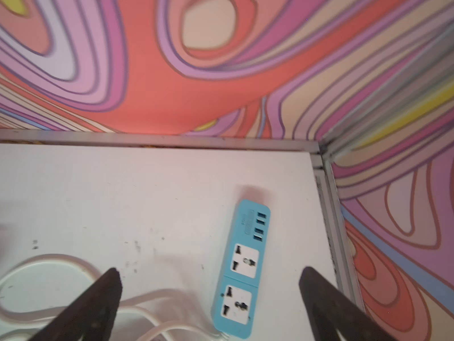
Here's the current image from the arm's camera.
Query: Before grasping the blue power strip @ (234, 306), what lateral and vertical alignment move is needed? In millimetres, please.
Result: right: 31, then down: 167
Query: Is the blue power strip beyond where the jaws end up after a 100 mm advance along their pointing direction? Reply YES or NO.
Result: NO
